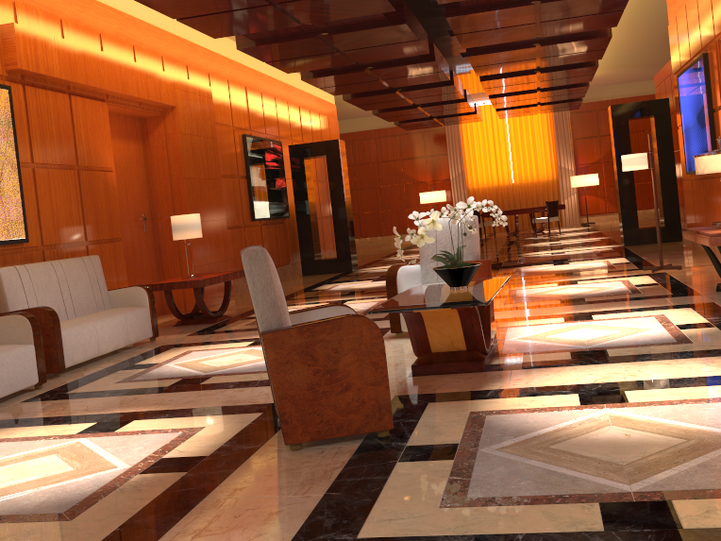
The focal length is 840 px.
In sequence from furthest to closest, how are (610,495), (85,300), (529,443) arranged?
1. (85,300)
2. (529,443)
3. (610,495)

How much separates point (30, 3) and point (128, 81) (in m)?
1.68

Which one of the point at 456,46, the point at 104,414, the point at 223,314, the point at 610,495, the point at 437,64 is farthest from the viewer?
the point at 456,46

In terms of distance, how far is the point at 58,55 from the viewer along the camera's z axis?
8356 mm

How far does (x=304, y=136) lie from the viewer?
1755cm

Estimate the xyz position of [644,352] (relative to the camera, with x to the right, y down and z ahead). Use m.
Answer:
(1.81, 0.52, 5.33)

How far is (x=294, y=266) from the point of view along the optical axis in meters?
16.2

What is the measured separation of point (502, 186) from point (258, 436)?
22.8 meters

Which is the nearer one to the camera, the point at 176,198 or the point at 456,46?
the point at 176,198

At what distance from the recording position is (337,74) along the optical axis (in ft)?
42.9

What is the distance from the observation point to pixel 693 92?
1099 cm

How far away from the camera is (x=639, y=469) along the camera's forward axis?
3177mm

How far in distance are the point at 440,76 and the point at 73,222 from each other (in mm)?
7713

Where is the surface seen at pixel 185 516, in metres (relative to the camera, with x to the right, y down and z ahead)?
(-0.66, 0.93, 3.23)

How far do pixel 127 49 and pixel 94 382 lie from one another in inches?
203

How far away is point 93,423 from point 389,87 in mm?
11629

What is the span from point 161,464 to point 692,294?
18.2 ft

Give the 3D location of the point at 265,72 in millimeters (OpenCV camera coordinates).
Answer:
(-1772, -3704, 15513)

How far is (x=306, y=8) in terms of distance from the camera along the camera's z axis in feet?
28.7

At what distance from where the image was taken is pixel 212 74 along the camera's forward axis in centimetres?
1284

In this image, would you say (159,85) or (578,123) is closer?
(159,85)

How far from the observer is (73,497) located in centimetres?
364
